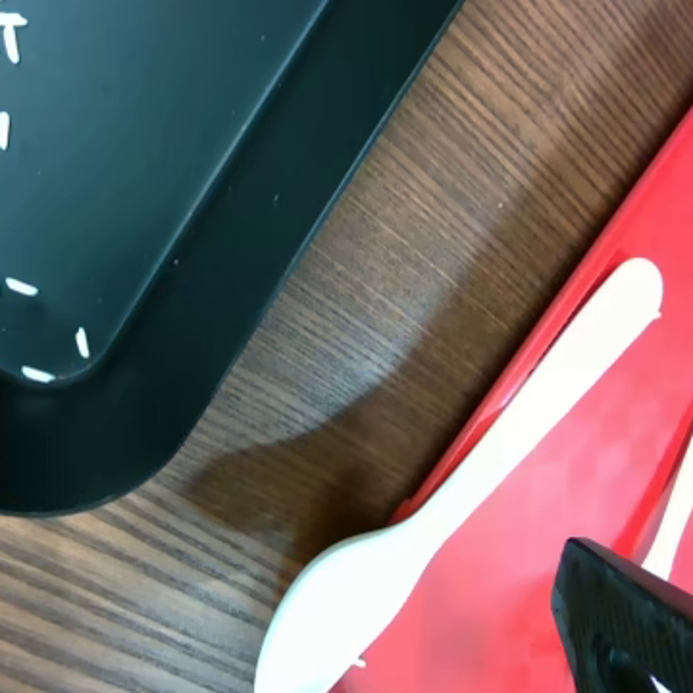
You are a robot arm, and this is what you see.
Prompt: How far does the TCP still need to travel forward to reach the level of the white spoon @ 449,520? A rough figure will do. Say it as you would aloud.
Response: Fifty-one millimetres

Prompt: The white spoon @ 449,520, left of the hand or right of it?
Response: Right

